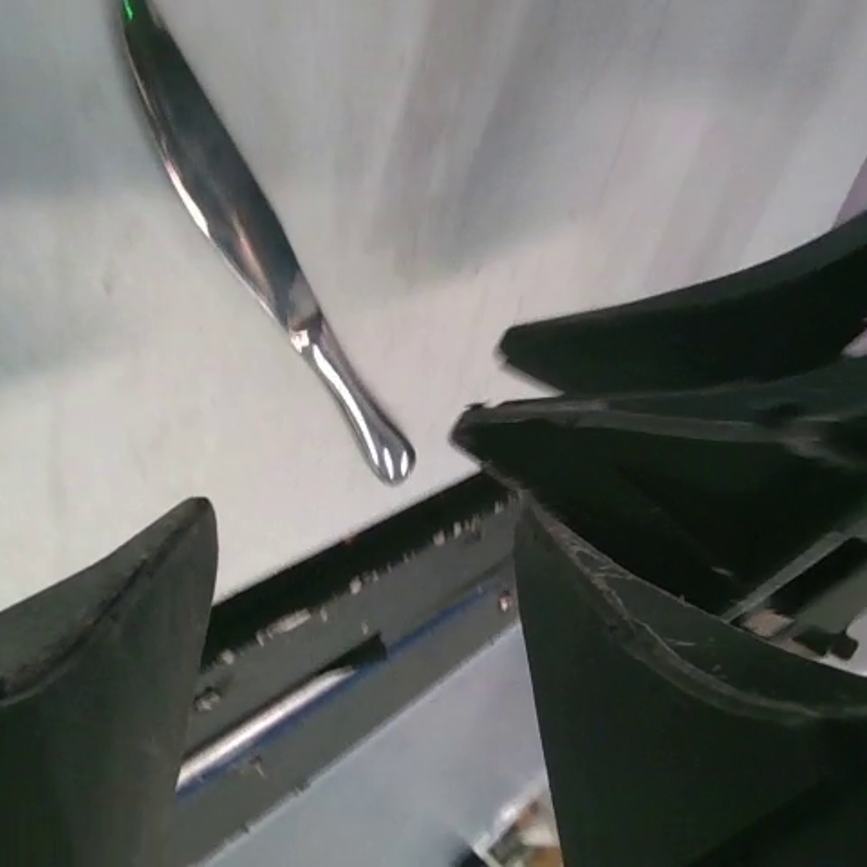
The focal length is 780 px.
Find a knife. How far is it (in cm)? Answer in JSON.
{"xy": [253, 237], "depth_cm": 18.1}
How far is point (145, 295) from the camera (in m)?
0.167
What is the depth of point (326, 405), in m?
0.236
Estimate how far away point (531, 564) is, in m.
0.130
